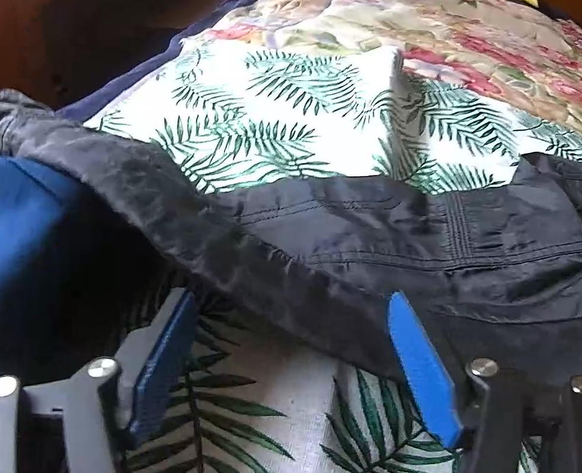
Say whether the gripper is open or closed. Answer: The gripper is open, with its two blue-padded fingers apart.
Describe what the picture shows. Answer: A gripper with blue-padded fingers is held over a dark garment with stitched seams, lying on white fabric with a green leaf print, with a floral-patterned fabric behind and something blue at the left.
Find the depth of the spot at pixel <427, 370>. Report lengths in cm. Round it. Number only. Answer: 8
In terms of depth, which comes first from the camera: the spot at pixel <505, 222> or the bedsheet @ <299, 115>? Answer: spot at pixel <505, 222>
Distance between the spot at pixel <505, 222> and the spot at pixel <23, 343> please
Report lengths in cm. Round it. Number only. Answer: 27
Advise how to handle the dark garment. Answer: Pinch a fold of the cloth firmly and lift it slowly so it doesn't snag or drag the leaf-print fabric beneath it.
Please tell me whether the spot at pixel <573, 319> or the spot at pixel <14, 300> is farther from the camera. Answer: spot at pixel <573, 319>
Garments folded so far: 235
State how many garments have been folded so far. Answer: 235 garments
